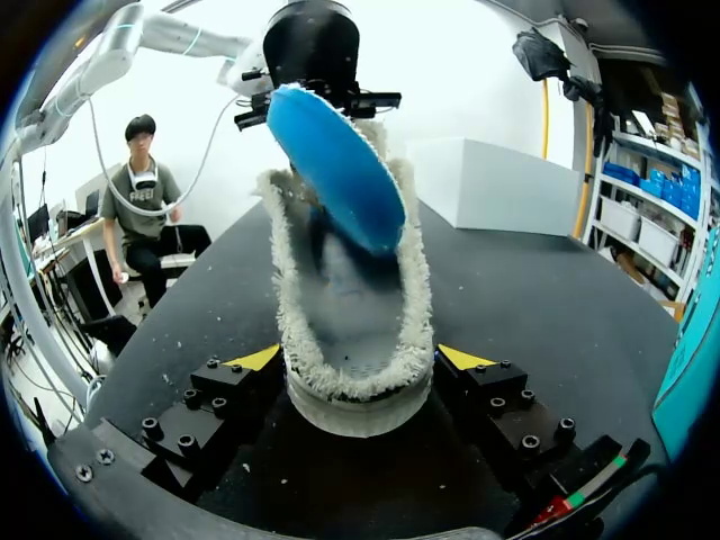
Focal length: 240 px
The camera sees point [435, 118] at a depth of 129.4 centimeters.
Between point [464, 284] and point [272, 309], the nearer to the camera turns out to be point [272, 309].
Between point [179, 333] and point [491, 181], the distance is 42.2 centimeters.
